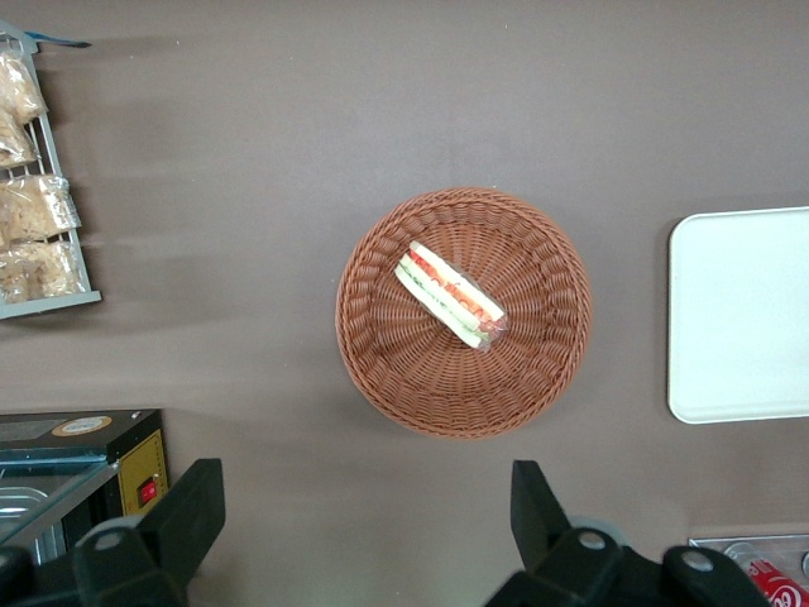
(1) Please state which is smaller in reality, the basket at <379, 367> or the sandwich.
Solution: the sandwich
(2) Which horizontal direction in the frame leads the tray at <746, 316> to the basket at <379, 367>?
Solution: left
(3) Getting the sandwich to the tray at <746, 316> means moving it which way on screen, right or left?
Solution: right
